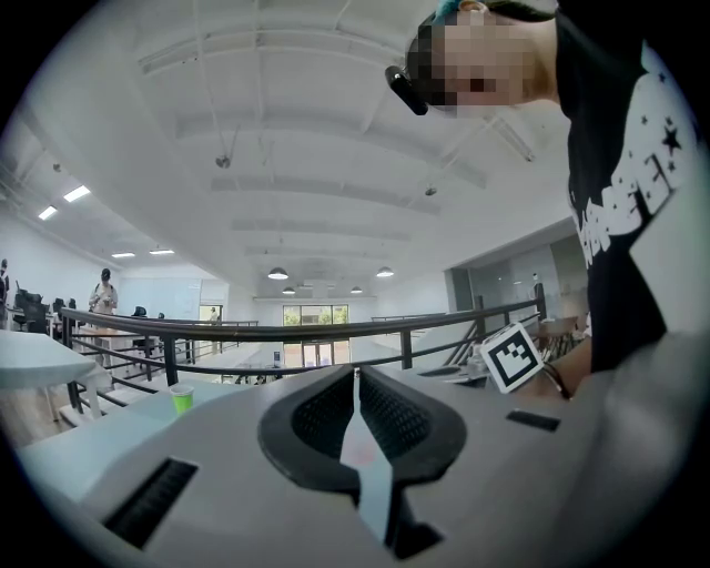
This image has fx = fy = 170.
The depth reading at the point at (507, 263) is 4.2 m.
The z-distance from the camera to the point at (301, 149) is 2.4 m.
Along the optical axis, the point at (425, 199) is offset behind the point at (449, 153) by 1.5 m.
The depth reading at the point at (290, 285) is 7.2 m.
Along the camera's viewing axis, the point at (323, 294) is 7.0 m out.
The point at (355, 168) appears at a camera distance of 3.0 m.
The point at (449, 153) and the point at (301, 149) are 2.7 m apart.
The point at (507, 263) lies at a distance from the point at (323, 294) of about 6.9 m.
